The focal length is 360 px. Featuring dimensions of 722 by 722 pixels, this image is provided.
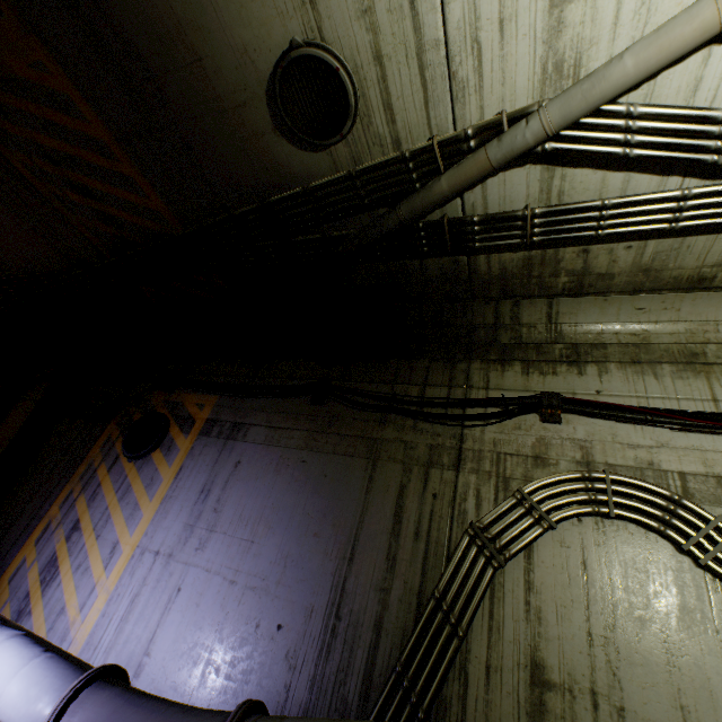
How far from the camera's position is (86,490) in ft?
18.3

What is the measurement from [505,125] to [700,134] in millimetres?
1454

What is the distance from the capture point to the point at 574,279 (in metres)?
4.29

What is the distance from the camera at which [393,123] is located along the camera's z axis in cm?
344

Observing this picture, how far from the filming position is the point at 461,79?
9.96ft

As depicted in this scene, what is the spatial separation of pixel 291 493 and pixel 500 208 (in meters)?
4.08

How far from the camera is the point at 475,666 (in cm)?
302

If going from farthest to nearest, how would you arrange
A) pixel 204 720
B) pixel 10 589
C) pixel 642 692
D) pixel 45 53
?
pixel 10 589
pixel 45 53
pixel 642 692
pixel 204 720

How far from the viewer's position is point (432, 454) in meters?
4.25

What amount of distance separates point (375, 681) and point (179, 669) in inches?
81.4

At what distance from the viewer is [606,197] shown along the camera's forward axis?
3488mm

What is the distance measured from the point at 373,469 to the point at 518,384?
81.3 inches

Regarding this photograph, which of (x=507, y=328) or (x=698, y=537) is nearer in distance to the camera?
(x=698, y=537)

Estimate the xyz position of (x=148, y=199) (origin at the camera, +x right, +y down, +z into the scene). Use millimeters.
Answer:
(-2929, -2230, 4973)

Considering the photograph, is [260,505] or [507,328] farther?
[507,328]

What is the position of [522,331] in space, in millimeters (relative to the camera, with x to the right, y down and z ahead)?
(2177, -402, 4855)

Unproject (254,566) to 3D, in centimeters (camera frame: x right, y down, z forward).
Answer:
(-121, 233, 408)

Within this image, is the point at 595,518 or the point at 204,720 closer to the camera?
the point at 204,720

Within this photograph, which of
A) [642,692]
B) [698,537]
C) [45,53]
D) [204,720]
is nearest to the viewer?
[204,720]

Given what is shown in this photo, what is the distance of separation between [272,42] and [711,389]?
5.43m

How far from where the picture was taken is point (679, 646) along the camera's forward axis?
2740 mm

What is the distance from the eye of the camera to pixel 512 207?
12.4ft

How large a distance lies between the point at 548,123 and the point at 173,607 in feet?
19.9
